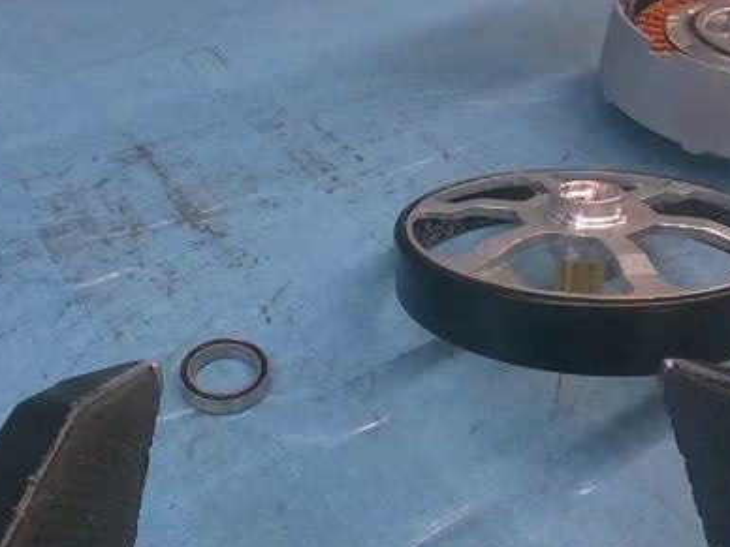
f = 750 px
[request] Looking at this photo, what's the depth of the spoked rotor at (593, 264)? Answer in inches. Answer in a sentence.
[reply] The spoked rotor at (593, 264) has a depth from the camera of 6.0 inches.
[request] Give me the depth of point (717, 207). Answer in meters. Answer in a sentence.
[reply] Point (717, 207) sits 0.180 meters from the camera.
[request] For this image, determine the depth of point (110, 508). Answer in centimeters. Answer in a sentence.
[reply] Seen from the camera, point (110, 508) lies at a depth of 8.2 centimeters.
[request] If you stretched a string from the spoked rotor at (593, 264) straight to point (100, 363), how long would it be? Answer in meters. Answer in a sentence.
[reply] Measured point to point, the spoked rotor at (593, 264) and point (100, 363) are 0.112 meters apart.
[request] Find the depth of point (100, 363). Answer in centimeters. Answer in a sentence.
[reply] From the lens, point (100, 363) is about 17.0 centimeters away.
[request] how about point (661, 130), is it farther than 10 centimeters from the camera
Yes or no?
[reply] Yes
